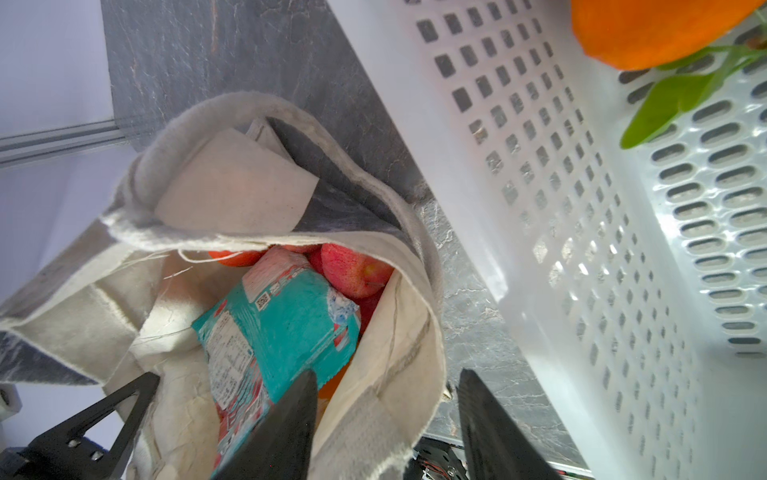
### If someone accidentally deleted half the image and the part of the white perforated basket at x=540, y=166 vanished, which half went, right or left?
right

### From the camera's view, which way would the orange fruit at x=648, y=29 have to be slid to move it toward the gripper, right or left?
left

